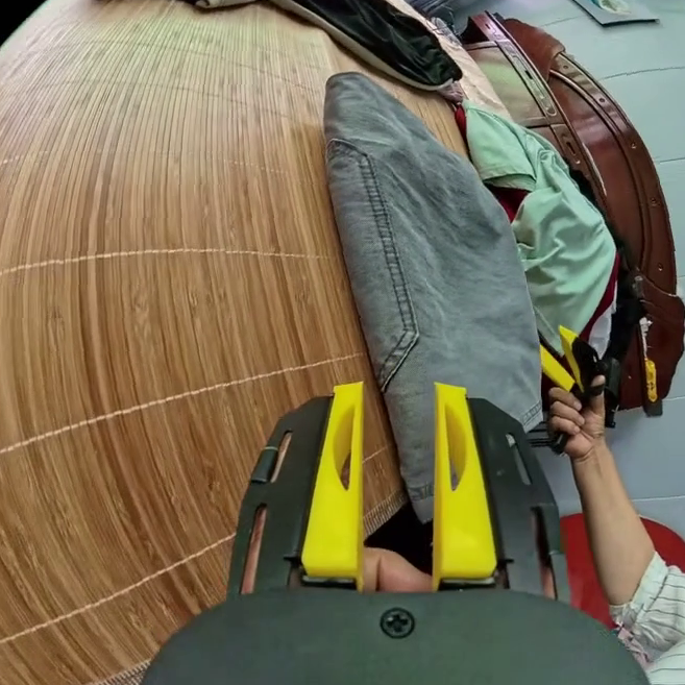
> what is distance of the surface at <456, 226> to the camera
32.5 centimeters
> Report the depth value at the surface at <540, 161>.
55.4 centimeters
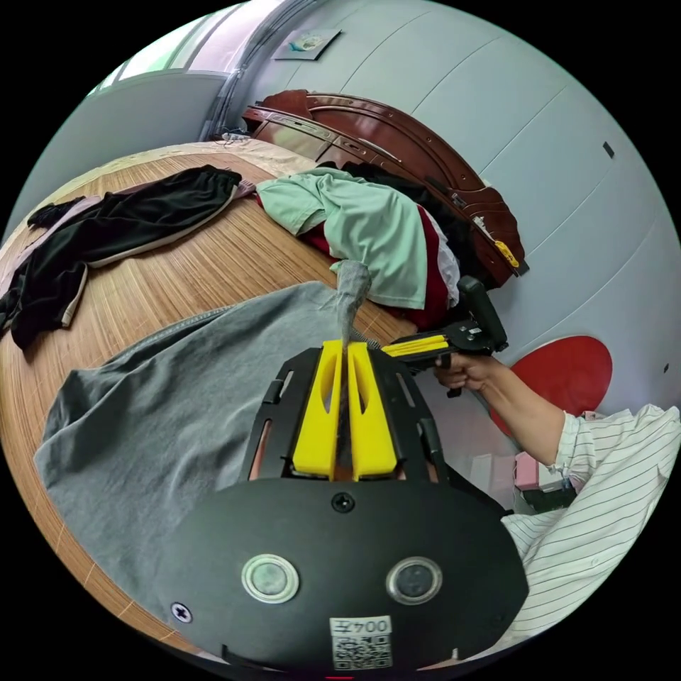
> what is distance of the surface at <378, 469> to the camera
6.0 centimeters
> Report the depth value at the surface at <457, 249>.
68.1 centimeters
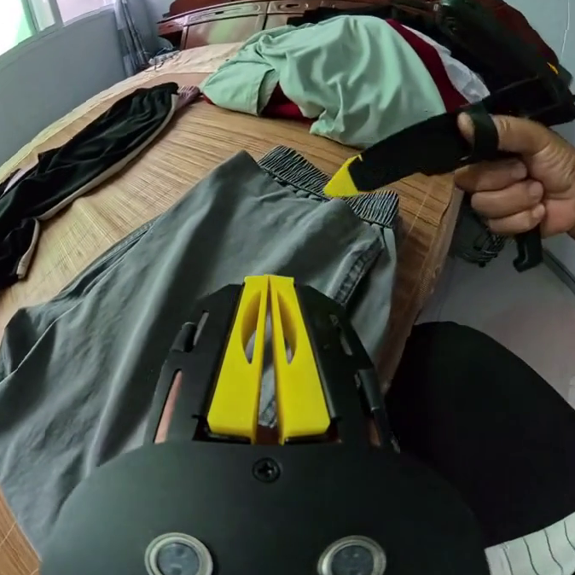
> what is distance of the surface at <264, 470> to the camera
5.0 centimeters
> Report the depth value at the surface at <315, 401>.
6.9 centimeters
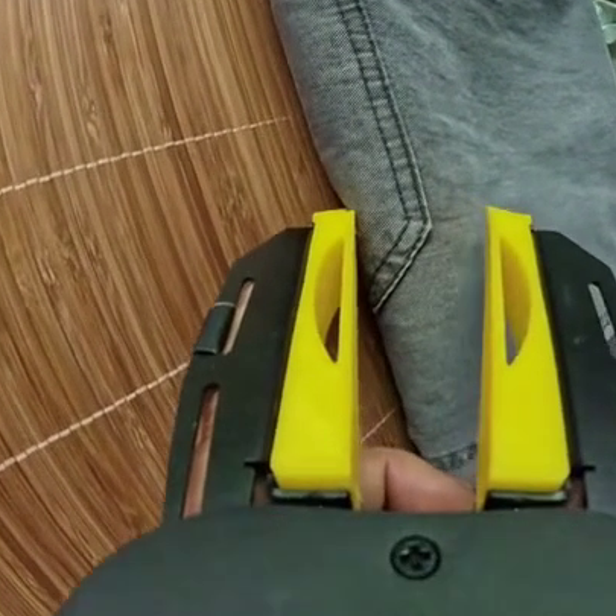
> what is distance of the surface at <596, 393> to the camera
6.7 centimeters
> Report the depth value at the surface at <127, 181>.
16.4 centimeters
